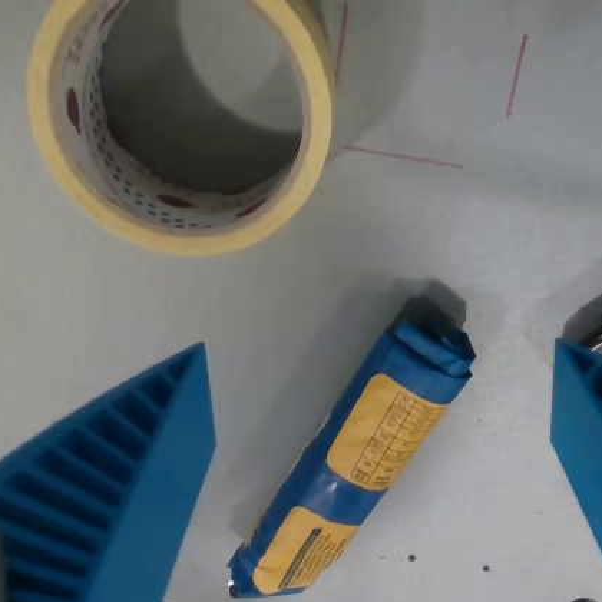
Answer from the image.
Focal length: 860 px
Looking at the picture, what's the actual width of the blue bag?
approx. 0.038 meters

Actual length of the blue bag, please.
approx. 0.150 meters

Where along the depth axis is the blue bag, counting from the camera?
approx. 0.350 meters

